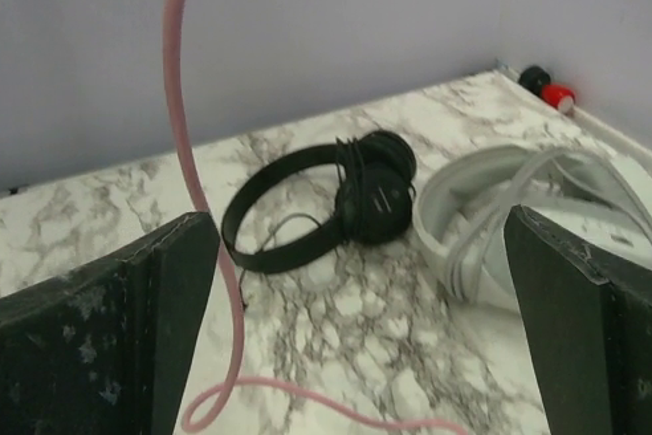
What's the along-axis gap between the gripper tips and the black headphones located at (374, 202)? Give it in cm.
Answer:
17.4
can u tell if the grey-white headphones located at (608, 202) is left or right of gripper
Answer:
right
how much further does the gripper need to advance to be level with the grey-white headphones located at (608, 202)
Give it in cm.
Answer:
13.1
